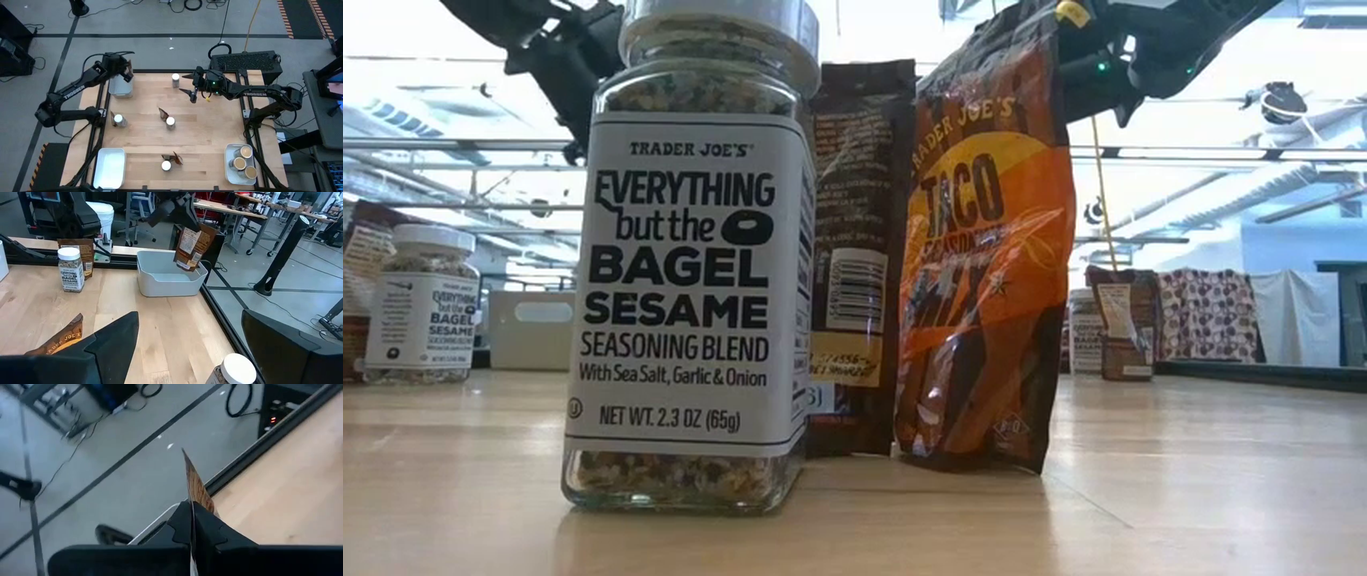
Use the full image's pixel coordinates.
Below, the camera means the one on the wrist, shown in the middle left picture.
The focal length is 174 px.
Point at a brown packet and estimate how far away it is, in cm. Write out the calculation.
Position in the image: (188, 247)
Opposite edges: (179, 266), (204, 224)
Span in pixels = sqrt((204 - 179)^2 + (266 - 224)^2) = 49 px
Real span ≈ 12.8 cm
Depth = focal length * real span / span in pixels = 174 * 12.8 / 49 = 45.5 cm
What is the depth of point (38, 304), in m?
0.389
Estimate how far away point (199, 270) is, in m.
0.529
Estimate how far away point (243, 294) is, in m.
2.231
